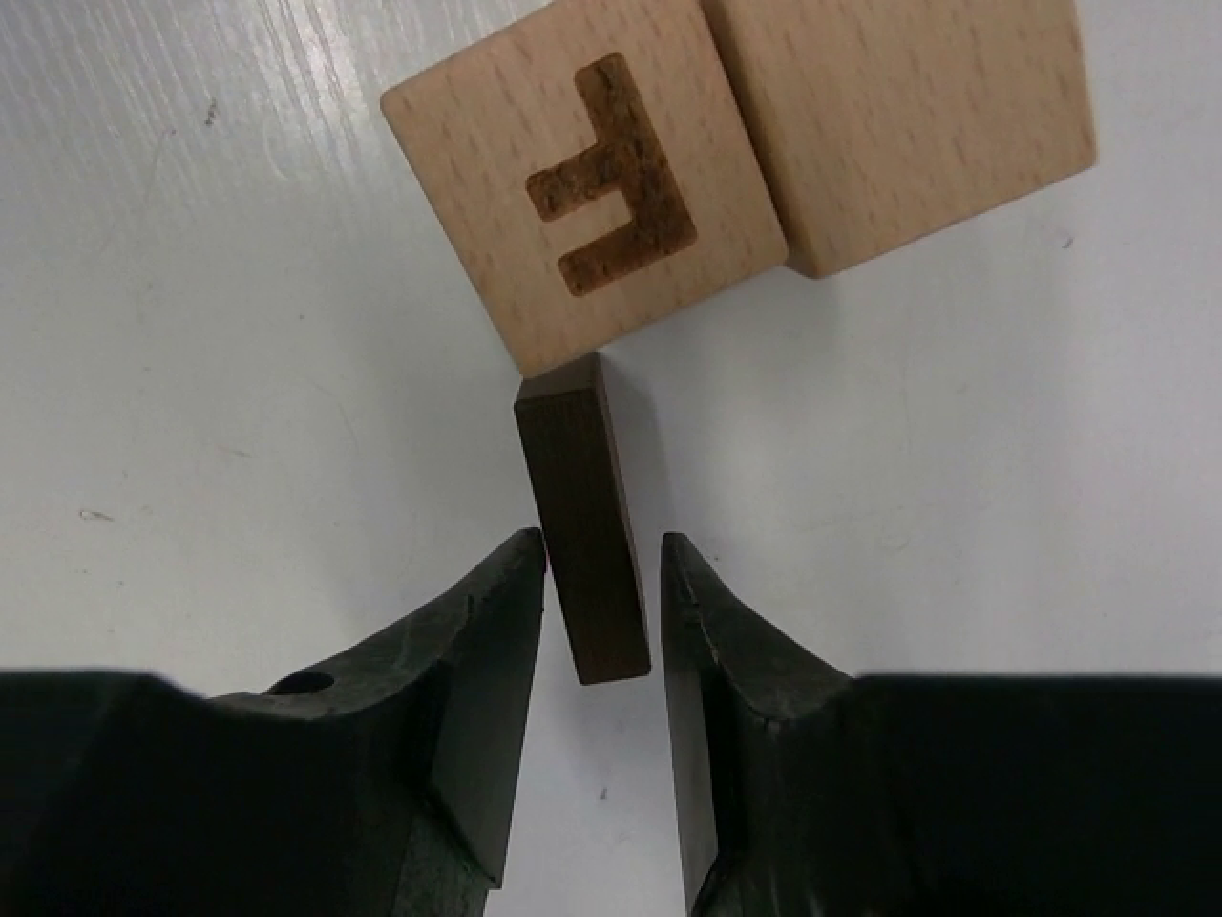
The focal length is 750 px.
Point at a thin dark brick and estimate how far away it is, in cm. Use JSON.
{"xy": [579, 478], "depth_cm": 13.0}
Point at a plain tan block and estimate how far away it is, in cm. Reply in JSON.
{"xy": [898, 115], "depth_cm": 6.9}
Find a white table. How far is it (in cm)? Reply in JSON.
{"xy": [230, 287], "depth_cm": 14.5}
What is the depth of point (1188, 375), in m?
0.159
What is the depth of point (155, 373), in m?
0.150
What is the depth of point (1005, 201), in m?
0.073
